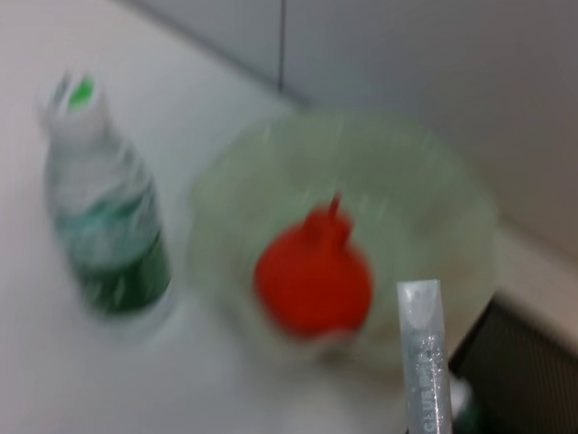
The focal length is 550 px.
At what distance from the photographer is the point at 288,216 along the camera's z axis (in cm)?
45.1

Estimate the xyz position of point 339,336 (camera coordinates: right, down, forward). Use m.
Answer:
(0.030, 0.072, 0.335)

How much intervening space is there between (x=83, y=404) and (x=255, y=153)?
21.4 centimetres

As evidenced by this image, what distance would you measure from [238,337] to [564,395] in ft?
0.674

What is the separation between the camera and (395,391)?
0.365 metres

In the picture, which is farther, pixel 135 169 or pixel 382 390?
pixel 382 390

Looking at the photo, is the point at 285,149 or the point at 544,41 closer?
the point at 544,41

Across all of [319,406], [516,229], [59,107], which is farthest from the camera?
[516,229]

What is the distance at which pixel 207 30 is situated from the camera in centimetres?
59.0

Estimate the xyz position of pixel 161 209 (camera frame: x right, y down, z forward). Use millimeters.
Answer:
(-105, -6, 460)

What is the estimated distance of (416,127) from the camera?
0.474 meters

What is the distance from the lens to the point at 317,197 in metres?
0.464

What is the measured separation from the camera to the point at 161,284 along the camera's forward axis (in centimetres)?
36.6

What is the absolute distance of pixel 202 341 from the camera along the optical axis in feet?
1.259

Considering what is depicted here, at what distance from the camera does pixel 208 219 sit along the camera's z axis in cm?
39.7

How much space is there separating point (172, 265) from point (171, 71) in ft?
0.804

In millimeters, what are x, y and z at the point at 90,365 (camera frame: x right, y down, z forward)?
(-131, 98, 371)

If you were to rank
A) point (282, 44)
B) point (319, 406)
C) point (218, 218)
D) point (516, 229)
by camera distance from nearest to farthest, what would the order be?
1. point (319, 406)
2. point (218, 218)
3. point (516, 229)
4. point (282, 44)

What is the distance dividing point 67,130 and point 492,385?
0.235 m

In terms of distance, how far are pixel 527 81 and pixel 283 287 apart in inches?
8.69

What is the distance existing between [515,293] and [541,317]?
25mm

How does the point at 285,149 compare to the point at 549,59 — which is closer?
the point at 549,59

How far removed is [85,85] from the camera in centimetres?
27.1
